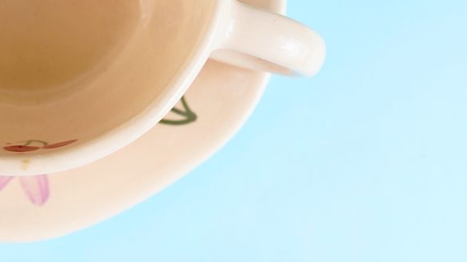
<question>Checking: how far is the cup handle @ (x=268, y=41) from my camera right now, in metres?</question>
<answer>around 0.380 metres</answer>
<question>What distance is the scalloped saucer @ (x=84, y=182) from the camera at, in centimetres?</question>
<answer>around 42.5 centimetres</answer>
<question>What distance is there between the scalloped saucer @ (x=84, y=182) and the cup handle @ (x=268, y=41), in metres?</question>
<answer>around 0.076 metres</answer>
